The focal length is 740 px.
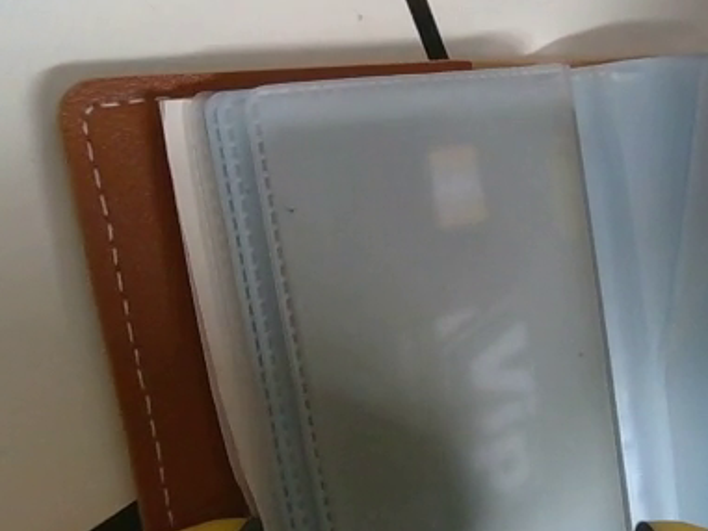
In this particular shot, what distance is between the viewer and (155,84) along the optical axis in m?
0.090

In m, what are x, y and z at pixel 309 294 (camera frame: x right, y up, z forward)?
(-0.005, -0.004, 0.090)

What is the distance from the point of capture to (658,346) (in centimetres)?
12.4

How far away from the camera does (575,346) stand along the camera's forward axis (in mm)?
113

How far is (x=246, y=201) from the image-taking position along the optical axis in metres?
0.087

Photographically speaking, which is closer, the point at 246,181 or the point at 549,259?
the point at 246,181

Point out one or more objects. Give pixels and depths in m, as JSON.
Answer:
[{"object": "fanned sleeves", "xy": [406, 394], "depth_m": 0.096}, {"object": "credit card", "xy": [472, 377], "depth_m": 0.102}, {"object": "cover", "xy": [125, 320], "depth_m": 0.087}]

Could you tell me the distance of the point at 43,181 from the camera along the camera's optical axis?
8.7 cm

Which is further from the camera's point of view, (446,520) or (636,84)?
(636,84)

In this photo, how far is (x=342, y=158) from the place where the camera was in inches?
3.65

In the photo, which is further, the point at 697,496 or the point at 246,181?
the point at 697,496

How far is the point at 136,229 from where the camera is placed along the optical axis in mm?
88

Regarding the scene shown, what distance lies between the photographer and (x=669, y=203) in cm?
12.6

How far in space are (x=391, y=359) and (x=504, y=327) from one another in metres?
0.020

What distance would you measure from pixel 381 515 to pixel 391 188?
0.042m

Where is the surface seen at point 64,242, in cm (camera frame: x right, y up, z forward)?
(-3.3, 0.3, 8.8)

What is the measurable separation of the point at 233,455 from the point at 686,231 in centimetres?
8.9

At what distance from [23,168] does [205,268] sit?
2.2 centimetres
